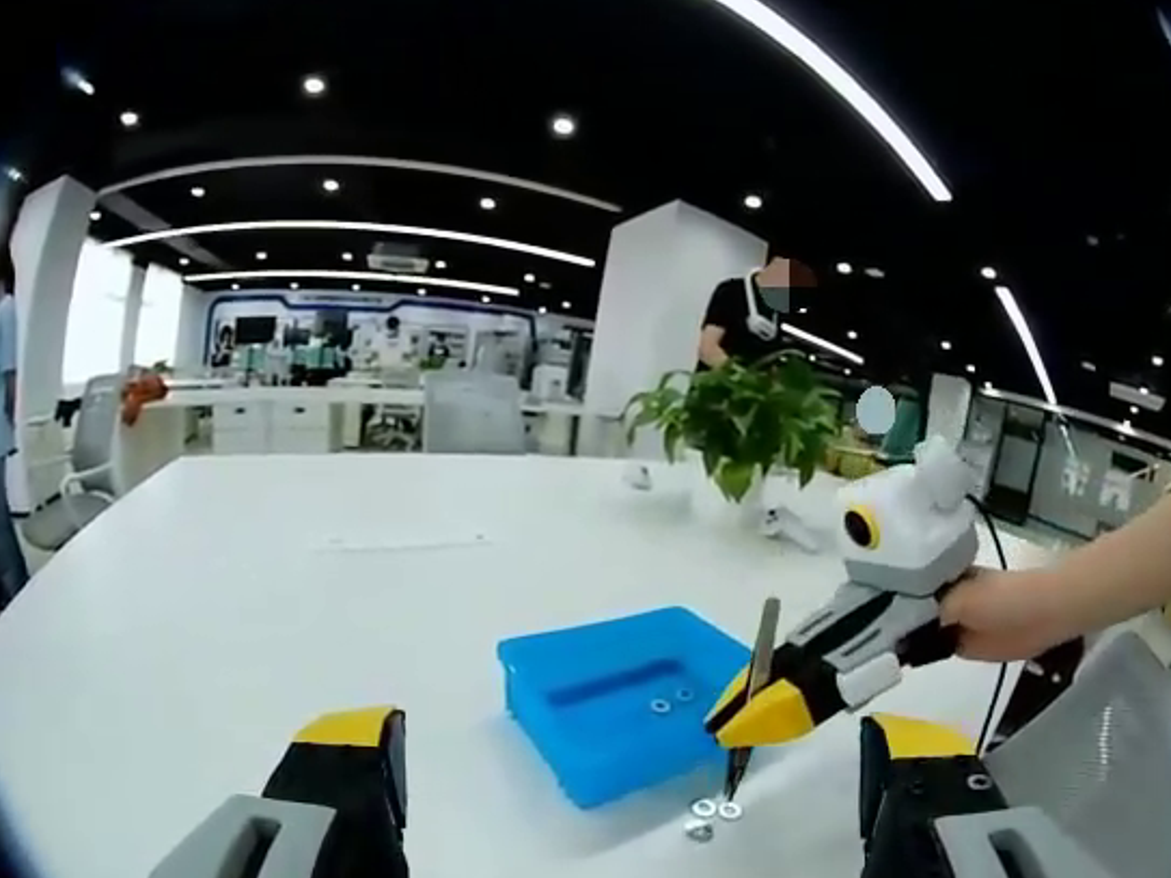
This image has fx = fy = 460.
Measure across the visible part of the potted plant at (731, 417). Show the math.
Actual size ≈ 22.6 cm
Opposite edges: (722, 367), (745, 494)
Apparent size = √((745 − 722)² + (494 − 367)²) = 129 px
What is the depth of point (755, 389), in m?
0.729
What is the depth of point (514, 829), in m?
0.191
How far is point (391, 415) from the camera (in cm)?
398.8
